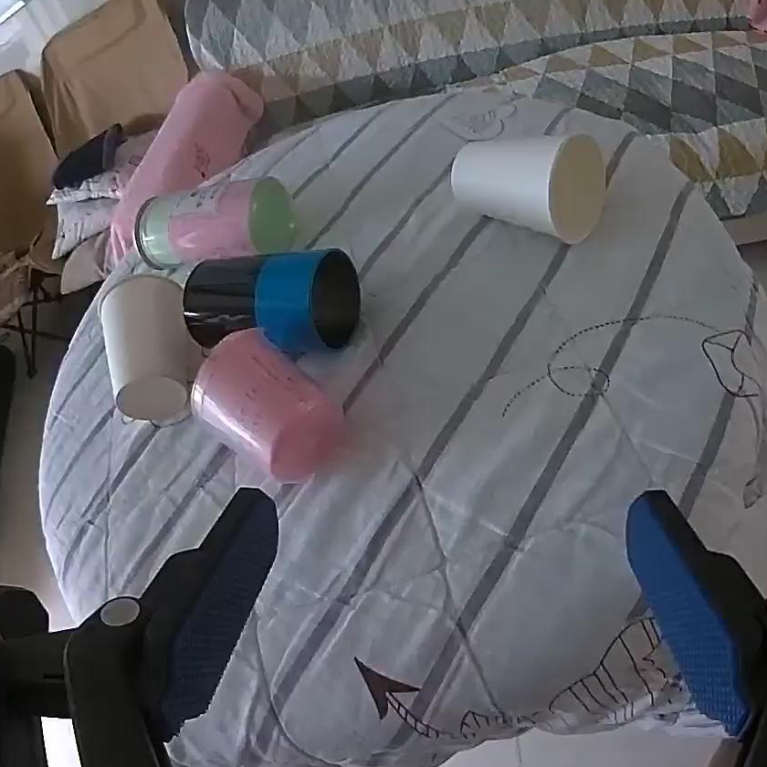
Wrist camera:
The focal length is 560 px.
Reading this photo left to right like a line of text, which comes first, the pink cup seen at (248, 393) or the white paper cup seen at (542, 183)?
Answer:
the pink cup
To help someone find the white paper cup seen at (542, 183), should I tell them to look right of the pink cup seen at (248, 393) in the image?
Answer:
yes
